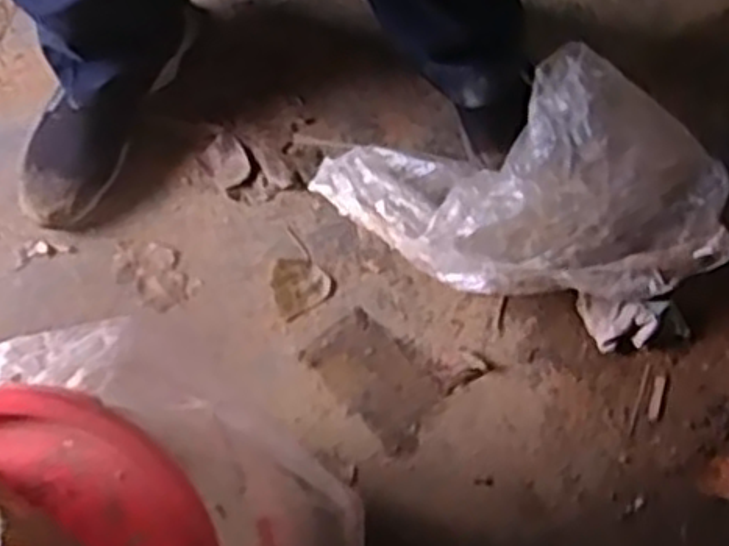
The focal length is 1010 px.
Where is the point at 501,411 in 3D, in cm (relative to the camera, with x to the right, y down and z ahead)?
(14.6, 14.5, 106.1)

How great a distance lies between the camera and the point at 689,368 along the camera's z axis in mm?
1049

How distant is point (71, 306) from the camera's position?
45.30 inches

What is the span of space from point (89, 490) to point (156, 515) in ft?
0.177

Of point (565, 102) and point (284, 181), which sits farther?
point (284, 181)

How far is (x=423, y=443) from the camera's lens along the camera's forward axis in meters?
1.066

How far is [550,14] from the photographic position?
111.3cm

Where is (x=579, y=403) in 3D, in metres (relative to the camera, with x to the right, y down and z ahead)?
(0.227, 0.138, 1.050)

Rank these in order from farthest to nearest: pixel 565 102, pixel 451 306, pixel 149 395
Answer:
1. pixel 451 306
2. pixel 565 102
3. pixel 149 395

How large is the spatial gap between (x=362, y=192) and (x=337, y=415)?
0.235 m

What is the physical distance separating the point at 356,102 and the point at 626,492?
1.702 ft

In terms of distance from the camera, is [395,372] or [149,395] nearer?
[149,395]

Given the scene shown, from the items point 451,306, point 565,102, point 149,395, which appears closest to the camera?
point 149,395

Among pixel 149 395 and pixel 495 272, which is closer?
pixel 149 395

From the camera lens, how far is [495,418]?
106.0 cm

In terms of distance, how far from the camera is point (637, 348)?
41.55 inches

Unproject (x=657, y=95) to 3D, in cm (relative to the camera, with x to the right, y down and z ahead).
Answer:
(33.0, -19.9, 109.1)

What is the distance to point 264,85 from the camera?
1.175 metres

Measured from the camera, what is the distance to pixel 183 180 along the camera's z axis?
116.6 cm

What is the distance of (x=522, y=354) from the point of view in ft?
3.498

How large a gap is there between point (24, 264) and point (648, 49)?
73.5cm

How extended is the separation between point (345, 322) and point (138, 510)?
0.428 meters

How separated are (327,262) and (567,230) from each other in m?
0.273
